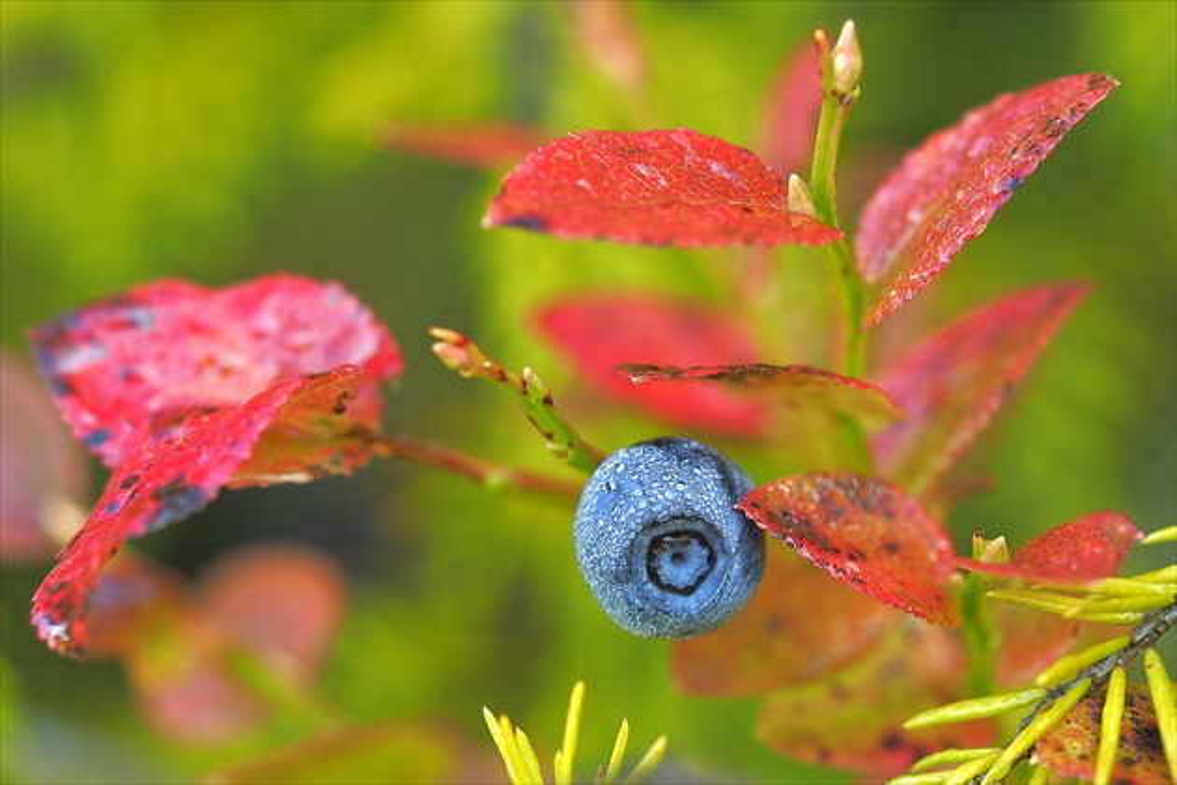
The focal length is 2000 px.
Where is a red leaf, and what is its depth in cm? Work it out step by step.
Pixel: (200, 354)
Edges: (47, 376), (383, 328)
Apparent span = sqrt((383 - 47)^2 + (376 - 328)^2) = 339 px
Physical span: about 1.6 cm
Depth = focal length * physical span / apparent span = 2000 * 1.6 / 339 = 9.4 cm
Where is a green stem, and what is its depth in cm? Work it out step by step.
Pixel: (828, 210)
Edges: (821, 30), (850, 374)
Apparent span = sqrt((850 - 821)^2 + (374 - 30)^2) = 345 px
Physical span: about 1.4 cm
Depth = focal length * physical span / apparent span = 2000 * 1.4 / 345 = 8.1 cm
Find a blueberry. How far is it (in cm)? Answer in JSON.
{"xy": [667, 539], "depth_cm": 8.4}
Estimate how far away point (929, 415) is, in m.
0.103
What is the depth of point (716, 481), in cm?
8.4
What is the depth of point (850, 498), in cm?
8.6
